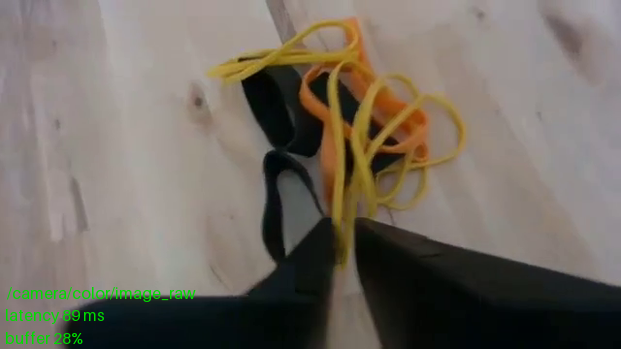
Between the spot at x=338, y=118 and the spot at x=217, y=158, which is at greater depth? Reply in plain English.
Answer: The spot at x=217, y=158, I'd say.
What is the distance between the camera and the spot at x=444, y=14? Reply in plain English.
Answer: Maybe 0.164 metres.
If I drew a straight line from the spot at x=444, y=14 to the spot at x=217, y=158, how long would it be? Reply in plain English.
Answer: Looks like 0.139 metres.
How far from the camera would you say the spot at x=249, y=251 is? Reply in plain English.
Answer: It's about 0.139 metres away.
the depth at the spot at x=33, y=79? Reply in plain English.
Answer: That's 0.167 metres.
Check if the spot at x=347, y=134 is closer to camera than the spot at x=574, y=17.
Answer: Yes.
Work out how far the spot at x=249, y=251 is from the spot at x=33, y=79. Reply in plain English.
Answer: That's roughly 0.151 metres.
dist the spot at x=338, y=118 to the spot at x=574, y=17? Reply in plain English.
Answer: Just about 0.142 metres.
